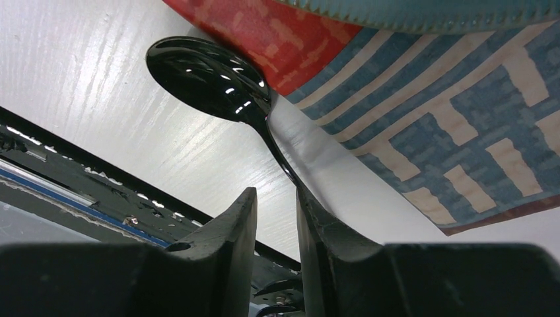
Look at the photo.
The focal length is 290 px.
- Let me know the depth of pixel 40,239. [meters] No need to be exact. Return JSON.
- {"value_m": 0.30}
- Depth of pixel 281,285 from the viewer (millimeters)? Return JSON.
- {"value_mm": 288}
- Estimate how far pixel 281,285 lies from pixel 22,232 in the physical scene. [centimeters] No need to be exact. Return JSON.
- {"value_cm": 27}
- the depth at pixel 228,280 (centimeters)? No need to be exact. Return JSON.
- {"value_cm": 7}
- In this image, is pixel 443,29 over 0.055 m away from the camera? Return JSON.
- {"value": true}
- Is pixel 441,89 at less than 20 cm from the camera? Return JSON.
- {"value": true}
